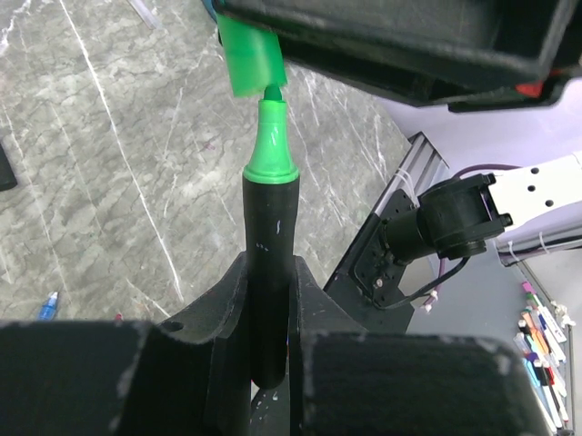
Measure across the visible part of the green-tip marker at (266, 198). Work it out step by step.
Real size ≈ 1.5 cm
Opposite edges: (244, 201), (298, 196)
Apparent size = √((298 - 244)² + (201 - 196)²) = 54 px
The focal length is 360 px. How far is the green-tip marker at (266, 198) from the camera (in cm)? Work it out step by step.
Distance from the camera = focal length × real size / apparent size = 360 × 1.5 / 54 = 10.0 cm
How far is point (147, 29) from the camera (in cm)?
37.9
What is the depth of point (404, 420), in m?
0.029
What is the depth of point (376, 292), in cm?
43.3
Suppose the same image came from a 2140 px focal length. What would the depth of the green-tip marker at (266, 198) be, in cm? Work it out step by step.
Distance from the camera = focal length × real size / apparent size = 2140 × 1.5 / 54 = 59.4 cm
